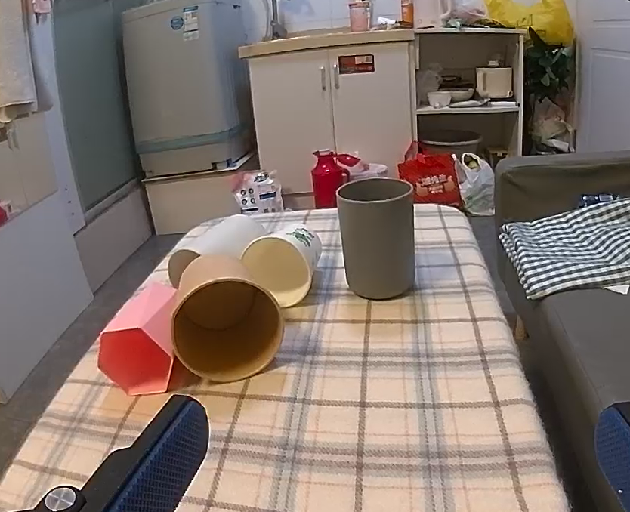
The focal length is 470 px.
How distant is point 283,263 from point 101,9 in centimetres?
190.5

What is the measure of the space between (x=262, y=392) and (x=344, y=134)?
1744 mm

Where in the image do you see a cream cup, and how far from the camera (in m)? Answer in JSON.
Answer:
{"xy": [284, 263], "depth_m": 0.448}

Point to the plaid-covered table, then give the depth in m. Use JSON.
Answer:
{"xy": [359, 478], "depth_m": 0.260}

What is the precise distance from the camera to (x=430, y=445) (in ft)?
0.901

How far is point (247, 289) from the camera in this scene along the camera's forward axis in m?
0.398

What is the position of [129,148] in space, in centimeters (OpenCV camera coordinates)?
(-88.9, -49.8, 203.4)

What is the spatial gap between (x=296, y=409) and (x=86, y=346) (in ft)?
4.301

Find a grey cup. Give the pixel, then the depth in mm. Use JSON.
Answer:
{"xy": [376, 238], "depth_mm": 415}

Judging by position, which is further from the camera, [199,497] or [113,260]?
[113,260]

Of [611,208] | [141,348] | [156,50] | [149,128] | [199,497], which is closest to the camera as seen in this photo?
[199,497]

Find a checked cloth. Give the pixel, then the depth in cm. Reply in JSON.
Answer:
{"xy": [624, 236], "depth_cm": 79.4}

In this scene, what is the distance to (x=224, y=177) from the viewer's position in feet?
6.661

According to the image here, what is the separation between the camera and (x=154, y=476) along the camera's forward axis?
0.083 m

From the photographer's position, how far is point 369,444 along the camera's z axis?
0.934 ft

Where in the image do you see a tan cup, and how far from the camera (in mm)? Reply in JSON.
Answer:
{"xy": [227, 319], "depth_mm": 410}

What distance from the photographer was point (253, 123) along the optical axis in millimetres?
2203

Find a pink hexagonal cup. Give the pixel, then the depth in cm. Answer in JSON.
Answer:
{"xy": [137, 338], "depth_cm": 34.0}

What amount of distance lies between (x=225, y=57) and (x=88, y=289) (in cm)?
110.6

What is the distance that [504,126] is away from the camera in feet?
6.583

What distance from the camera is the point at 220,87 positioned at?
1863 mm

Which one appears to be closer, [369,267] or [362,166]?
[369,267]

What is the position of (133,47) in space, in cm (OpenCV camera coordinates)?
(-84.6, -90.8, 181.8)
